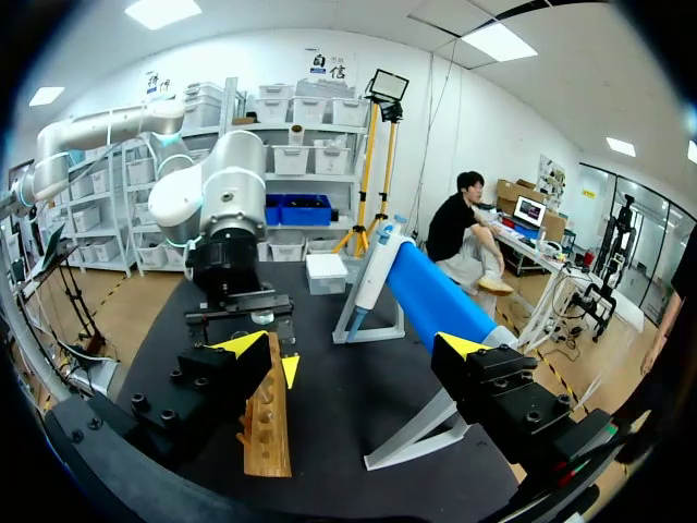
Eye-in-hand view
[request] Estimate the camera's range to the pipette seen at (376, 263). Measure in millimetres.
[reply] Estimated at 316 millimetres.
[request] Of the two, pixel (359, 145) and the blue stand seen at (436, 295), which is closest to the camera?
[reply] The blue stand seen at (436, 295), it seems.
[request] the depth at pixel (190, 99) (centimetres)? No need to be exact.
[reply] Its depth is about 122 centimetres.
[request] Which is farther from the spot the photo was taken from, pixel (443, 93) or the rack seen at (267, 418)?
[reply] Pixel (443, 93), by depth.
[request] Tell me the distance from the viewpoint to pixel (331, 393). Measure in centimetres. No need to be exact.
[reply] It's roughly 35 centimetres from the lens.
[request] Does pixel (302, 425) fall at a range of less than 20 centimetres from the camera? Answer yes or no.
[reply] no
